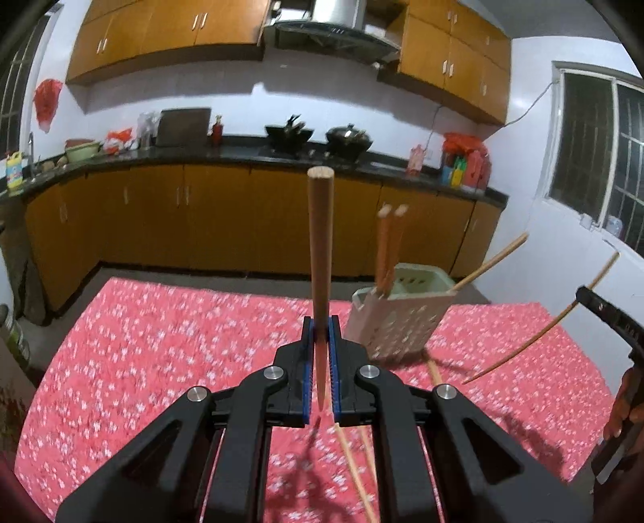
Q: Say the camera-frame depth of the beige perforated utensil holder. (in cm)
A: 28.6 centimetres
